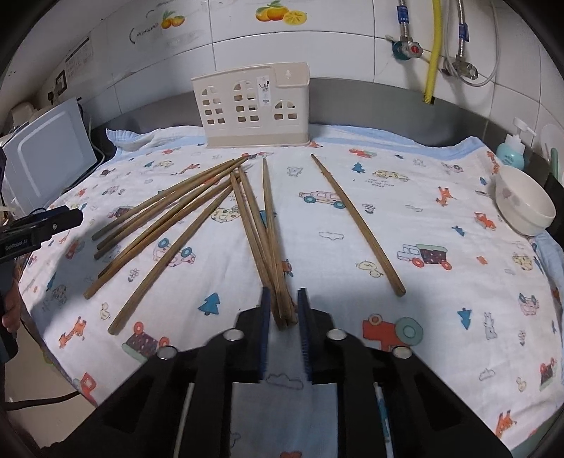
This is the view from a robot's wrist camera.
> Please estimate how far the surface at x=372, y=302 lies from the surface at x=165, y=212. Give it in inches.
I get 9.3 inches.
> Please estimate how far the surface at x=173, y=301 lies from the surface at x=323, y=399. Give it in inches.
I get 5.0 inches.
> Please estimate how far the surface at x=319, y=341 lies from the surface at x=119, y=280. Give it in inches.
I get 7.6 inches.
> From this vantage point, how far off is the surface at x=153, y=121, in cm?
41.8 centimeters.
